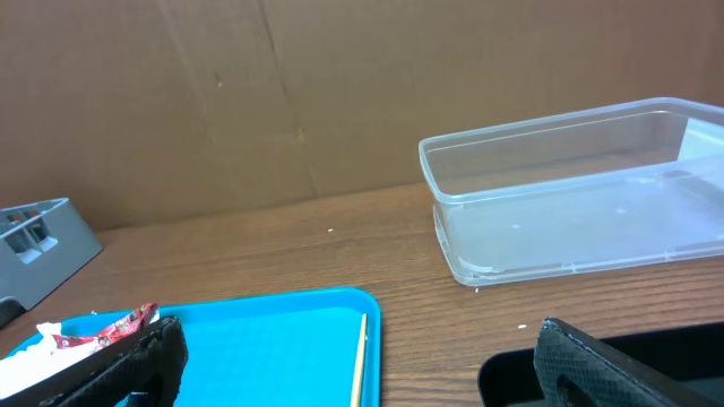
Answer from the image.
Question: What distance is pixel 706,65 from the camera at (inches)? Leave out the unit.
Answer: 20.5

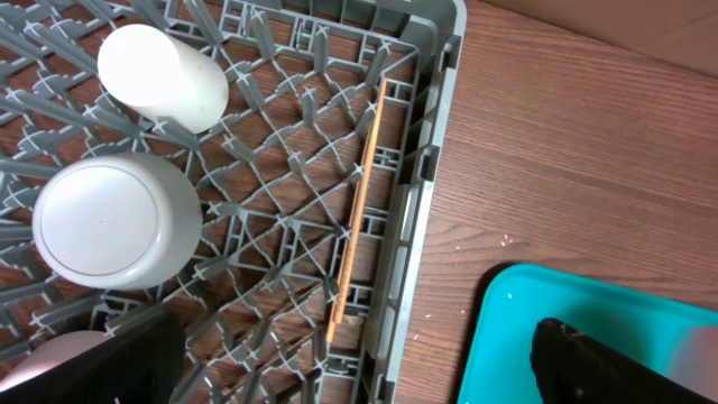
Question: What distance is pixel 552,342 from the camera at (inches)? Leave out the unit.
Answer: 3.4

